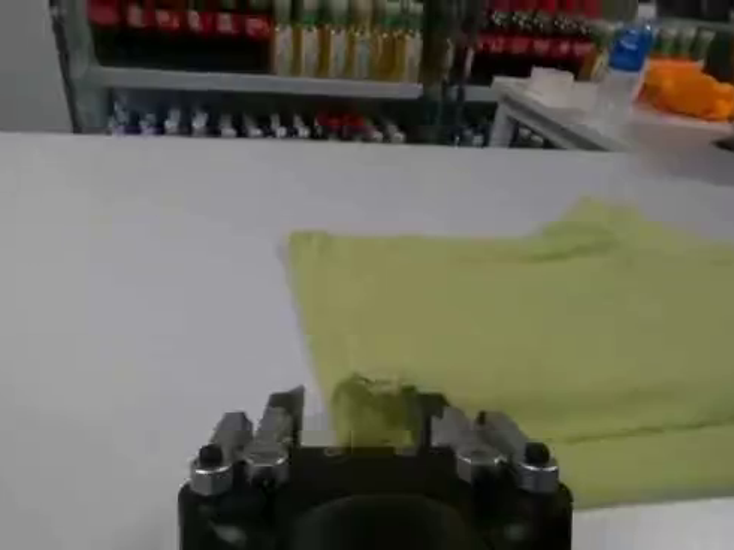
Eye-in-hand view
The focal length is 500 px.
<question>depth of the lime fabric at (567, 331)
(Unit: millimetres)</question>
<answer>393 mm.</answer>
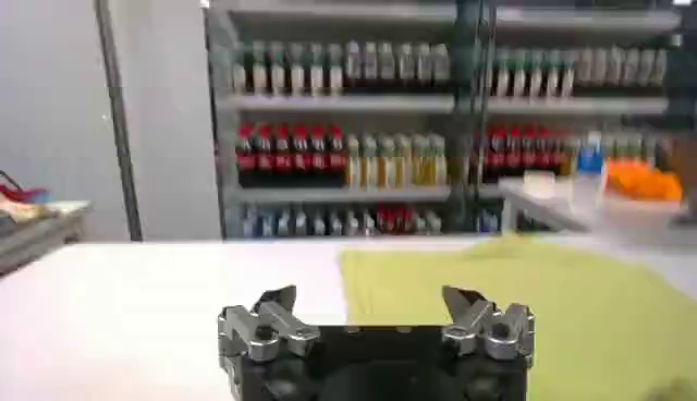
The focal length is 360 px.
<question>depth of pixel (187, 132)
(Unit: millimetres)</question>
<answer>1917 mm.</answer>
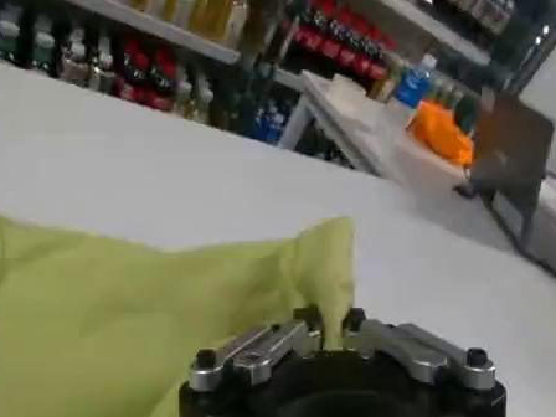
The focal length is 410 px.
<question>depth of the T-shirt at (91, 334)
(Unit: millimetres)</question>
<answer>236 mm.</answer>
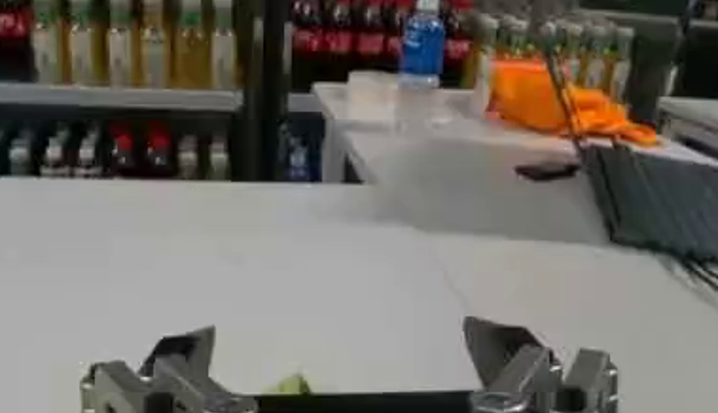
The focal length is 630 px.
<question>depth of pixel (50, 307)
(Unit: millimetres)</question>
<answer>433 mm.</answer>
